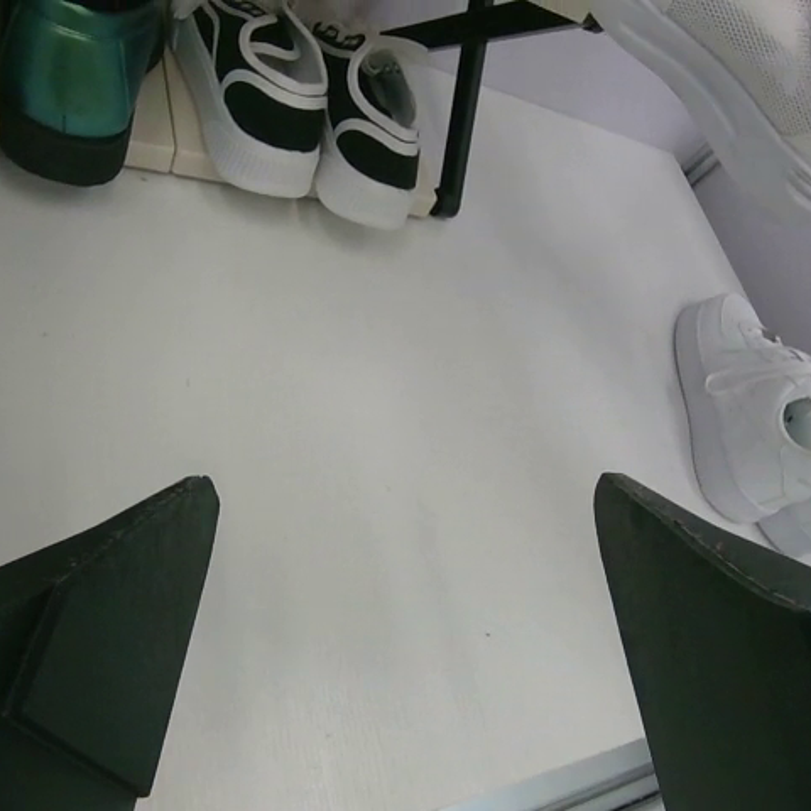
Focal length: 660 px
If I draw an arrow from the black-and-white sneaker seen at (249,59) to the gripper, does it point right or left? -> Right.
Turned a quarter turn clockwise, would the green shoe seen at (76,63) sit above the black-and-white sneaker in the picture? -> Yes.
